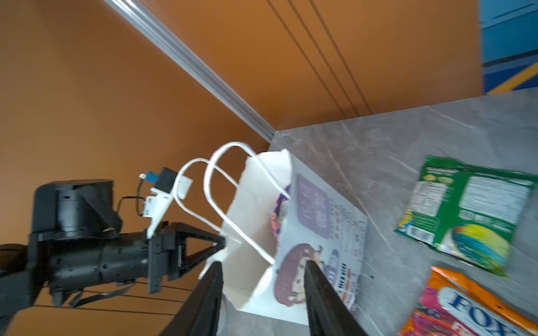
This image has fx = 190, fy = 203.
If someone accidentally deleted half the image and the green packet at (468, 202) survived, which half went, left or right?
left
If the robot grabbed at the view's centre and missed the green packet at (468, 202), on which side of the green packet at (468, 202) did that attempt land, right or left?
left
